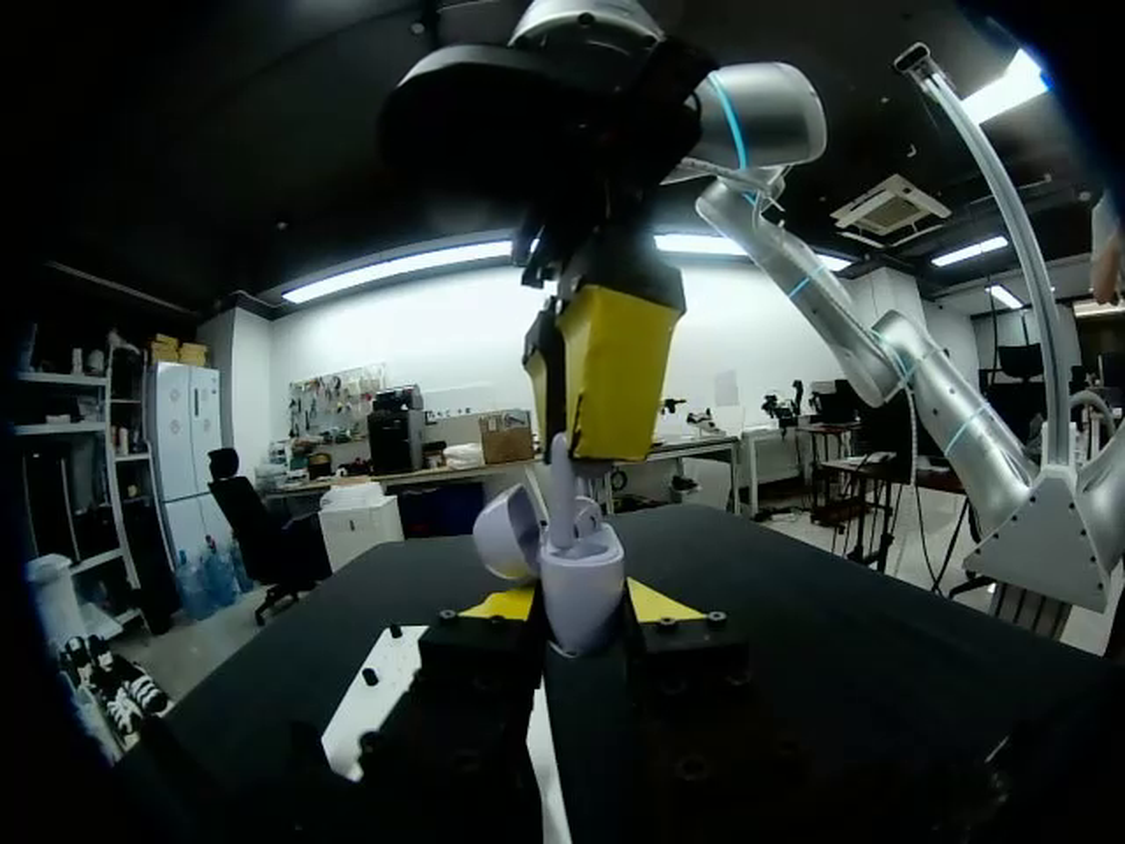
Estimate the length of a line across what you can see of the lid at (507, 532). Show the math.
Actual size ≈ 2.7 cm
Edges: (507, 489), (507, 579)
Size in the image = 579 − 489 = 90 px
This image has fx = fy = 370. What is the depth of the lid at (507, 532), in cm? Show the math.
Depth = focal length × actual size ÷ size in the image = 370 × 2.7 ÷ 90 = 11.1 cm
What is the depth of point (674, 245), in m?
2.948
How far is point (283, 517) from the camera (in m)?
2.526
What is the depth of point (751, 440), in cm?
279.8
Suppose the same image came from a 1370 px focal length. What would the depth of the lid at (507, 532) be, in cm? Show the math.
Depth = focal length × actual size ÷ size in the image = 1370 × 2.7 ÷ 90 = 41.1 cm
